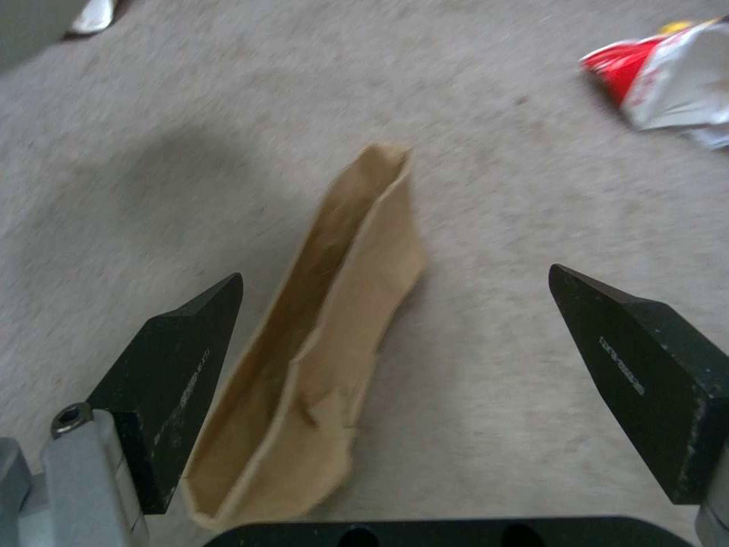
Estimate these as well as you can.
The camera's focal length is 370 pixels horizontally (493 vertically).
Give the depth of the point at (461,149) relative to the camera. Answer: Roughly 344mm
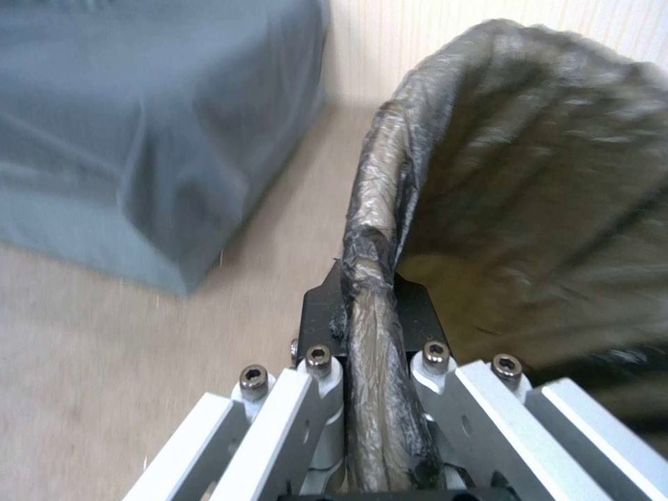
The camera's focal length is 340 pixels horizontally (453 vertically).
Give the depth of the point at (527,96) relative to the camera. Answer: Roughly 177mm
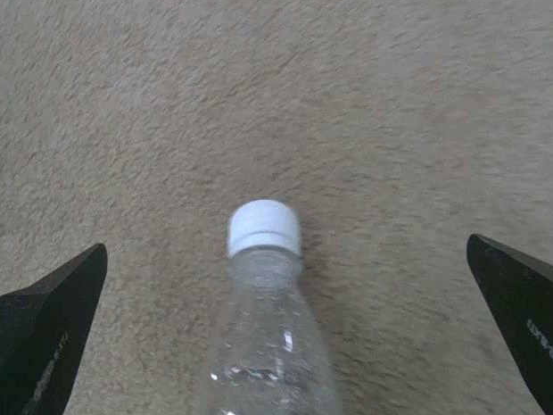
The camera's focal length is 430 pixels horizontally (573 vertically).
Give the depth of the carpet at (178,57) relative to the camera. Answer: Roughly 262mm
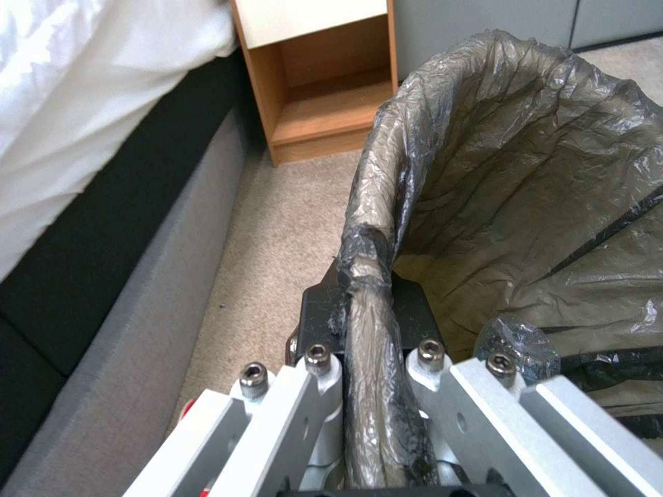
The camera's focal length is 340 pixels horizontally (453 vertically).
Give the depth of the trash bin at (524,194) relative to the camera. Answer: Roughly 190mm
